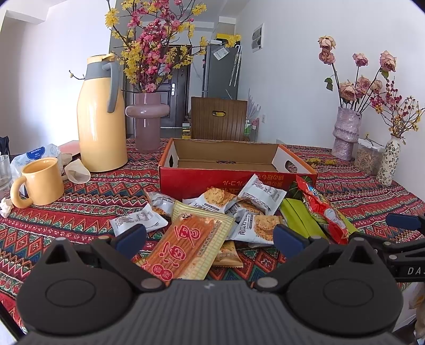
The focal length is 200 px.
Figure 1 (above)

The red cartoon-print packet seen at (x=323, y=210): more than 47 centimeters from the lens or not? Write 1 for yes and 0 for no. 0
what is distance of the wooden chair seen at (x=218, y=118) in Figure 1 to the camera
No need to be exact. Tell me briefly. About 134 centimeters.
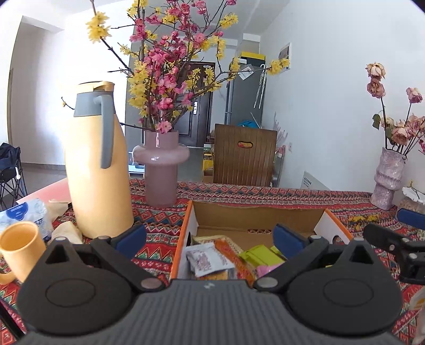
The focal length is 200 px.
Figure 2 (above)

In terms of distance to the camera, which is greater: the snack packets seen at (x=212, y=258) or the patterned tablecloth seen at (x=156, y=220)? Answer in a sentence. I think the patterned tablecloth.
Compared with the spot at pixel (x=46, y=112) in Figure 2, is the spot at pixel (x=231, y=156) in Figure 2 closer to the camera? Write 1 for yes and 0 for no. 1
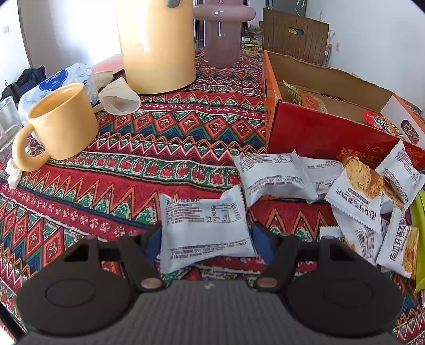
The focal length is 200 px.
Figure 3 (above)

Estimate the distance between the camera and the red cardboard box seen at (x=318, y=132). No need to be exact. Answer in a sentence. It's about 18 centimeters away.
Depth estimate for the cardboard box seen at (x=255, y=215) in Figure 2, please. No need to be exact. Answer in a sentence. I'd estimate 43 centimeters.
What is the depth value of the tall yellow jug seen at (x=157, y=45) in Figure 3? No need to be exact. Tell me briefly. Close to 26 centimeters.
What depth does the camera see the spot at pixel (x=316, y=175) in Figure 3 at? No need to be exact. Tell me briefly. Around 19 centimeters.
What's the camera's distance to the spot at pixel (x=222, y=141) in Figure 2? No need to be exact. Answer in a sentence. That's 122 centimeters.
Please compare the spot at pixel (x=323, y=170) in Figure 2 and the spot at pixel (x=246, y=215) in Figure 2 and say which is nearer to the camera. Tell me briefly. Looks like the spot at pixel (x=246, y=215) in Figure 2.
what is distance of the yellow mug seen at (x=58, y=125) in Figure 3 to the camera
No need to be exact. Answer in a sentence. I'd say 19 centimeters.
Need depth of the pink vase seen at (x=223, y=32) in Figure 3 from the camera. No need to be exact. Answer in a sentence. It's about 36 centimeters away.
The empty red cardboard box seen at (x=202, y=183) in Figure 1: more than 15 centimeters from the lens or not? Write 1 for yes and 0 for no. 1
